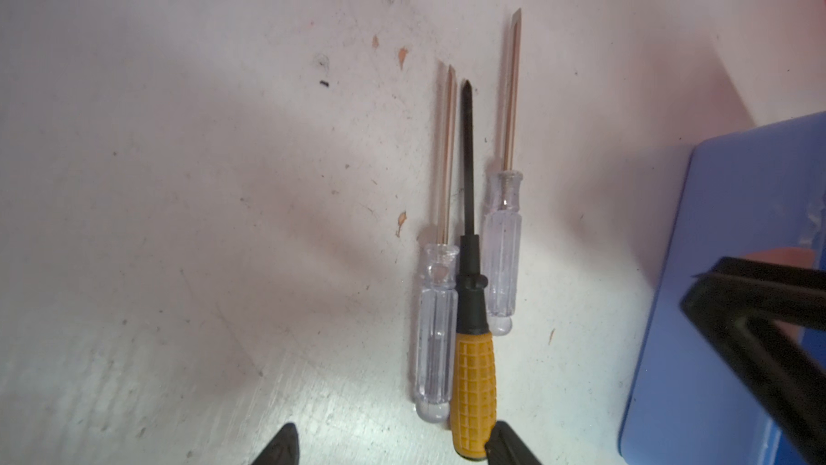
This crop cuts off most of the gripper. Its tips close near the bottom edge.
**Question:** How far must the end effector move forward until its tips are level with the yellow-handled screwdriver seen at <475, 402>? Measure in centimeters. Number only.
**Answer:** 3.6

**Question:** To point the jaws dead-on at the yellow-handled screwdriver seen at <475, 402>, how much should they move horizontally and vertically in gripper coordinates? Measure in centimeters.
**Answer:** right: 3.9, down: 2.3

